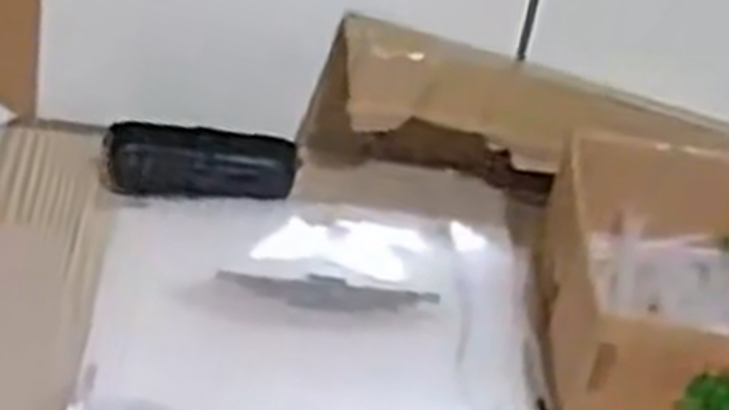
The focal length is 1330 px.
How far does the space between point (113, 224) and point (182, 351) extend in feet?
0.42

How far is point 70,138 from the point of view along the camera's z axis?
808 mm

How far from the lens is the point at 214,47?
2.673ft

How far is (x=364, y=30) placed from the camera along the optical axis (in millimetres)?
794

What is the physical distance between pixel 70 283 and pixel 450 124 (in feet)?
0.86

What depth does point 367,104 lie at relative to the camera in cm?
77.1

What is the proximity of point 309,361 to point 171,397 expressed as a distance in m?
0.07

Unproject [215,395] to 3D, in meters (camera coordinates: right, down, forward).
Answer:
(-0.068, 0.088, 0.603)

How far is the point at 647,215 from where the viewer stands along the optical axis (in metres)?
0.77

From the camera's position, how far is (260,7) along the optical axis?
813 millimetres

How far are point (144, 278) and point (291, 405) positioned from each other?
0.12m

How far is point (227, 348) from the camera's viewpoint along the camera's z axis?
63.5cm

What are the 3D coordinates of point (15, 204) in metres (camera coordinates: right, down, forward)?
(-0.198, -0.001, 0.739)

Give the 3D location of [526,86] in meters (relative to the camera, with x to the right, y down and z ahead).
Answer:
(0.096, -0.070, 0.827)

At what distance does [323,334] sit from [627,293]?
6.91 inches

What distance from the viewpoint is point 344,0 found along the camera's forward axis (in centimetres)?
82.3

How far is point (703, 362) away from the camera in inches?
23.93
